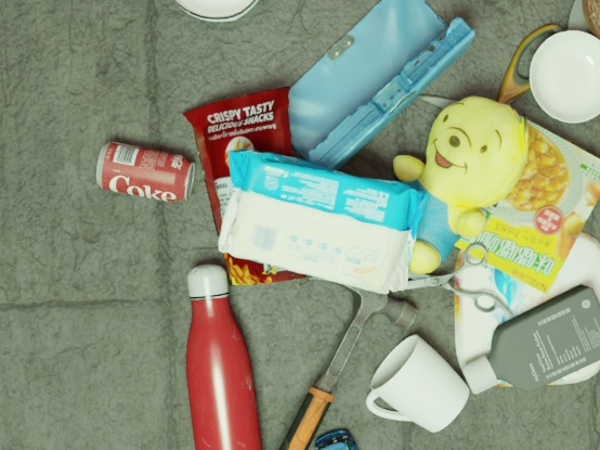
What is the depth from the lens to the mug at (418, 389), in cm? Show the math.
Edges: (381, 361), (452, 422)
Real size parallel to the image plane ≈ 10.7 cm
Apparent size = √((452 − 381)² + (422 − 361)²) = 94 px
Focal length ≈ 990 px
Depth = focal length × real size / apparent size = 990 × 10.7 / 94 = 112.7 cm
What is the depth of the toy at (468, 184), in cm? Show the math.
Edges: (529, 142), (408, 266)
Real size parallel to the image plane ≈ 19.2 cm
Apparent size = √((529 − 408)² + (266 − 142)²) = 173 px
Depth = focal length × real size / apparent size = 990 × 19.2 / 173 = 109.9 cm
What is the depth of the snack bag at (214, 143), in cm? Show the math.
Edges: (234, 96), (268, 283)
Real size parallel to the image plane ≈ 20.8 cm
Apparent size = √((268 − 234)² + (283 − 96)²) = 190 px
Depth = focal length × real size / apparent size = 990 × 20.8 / 190 = 108.4 cm
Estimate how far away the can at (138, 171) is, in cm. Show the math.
Edges: (97, 162), (192, 180)
Real size parallel to the image plane ≈ 10.7 cm
Apparent size = √((192 − 97)² + (180 − 162)²) = 97 px
Depth = focal length × real size / apparent size = 990 × 10.7 / 97 = 109.2 cm
